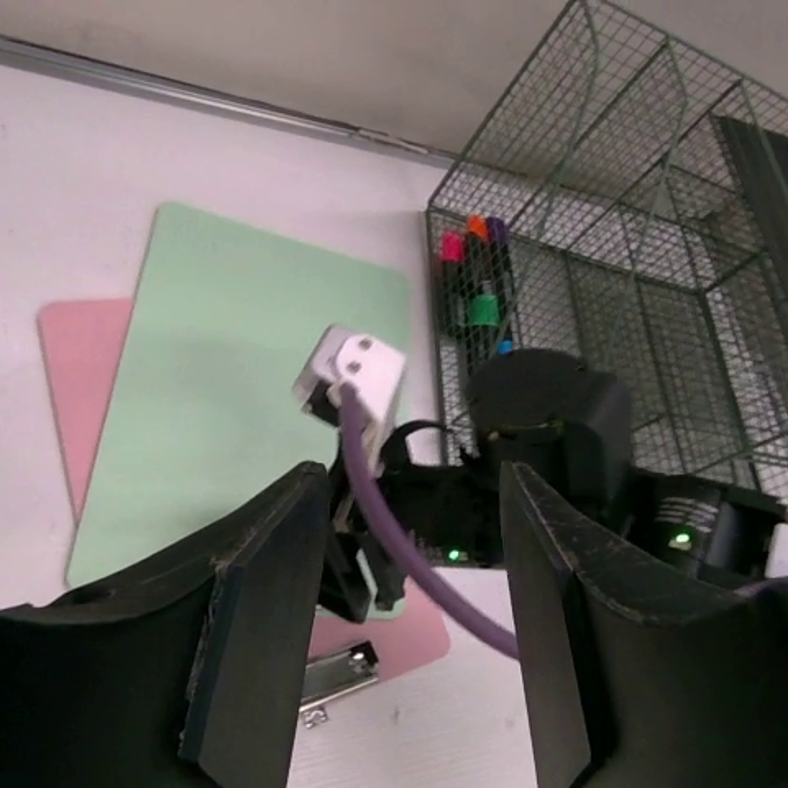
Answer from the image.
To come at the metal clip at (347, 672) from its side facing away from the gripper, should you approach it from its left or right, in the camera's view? left
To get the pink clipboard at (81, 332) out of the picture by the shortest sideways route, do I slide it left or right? left
